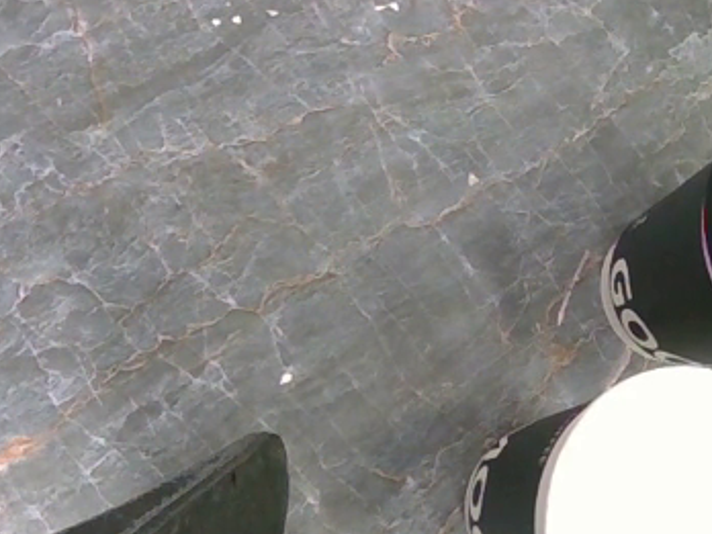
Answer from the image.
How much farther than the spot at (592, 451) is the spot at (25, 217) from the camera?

The difference in camera distance, the spot at (25, 217) minus the spot at (592, 451), is 9.3 cm.

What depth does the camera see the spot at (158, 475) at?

Relative to the camera, the spot at (158, 475) sits at a depth of 30.9 cm.

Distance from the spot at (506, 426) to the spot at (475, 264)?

The actual distance between the spot at (475, 264) and the spot at (506, 426) is close to 6.4 cm.

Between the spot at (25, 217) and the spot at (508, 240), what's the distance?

The spot at (25, 217) and the spot at (508, 240) are 16.9 cm apart.

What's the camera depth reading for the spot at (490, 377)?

The estimated depth of the spot at (490, 377) from the camera is 33.9 cm.

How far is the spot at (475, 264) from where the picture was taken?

Looking through the camera, the spot at (475, 264) is about 34.7 cm away.

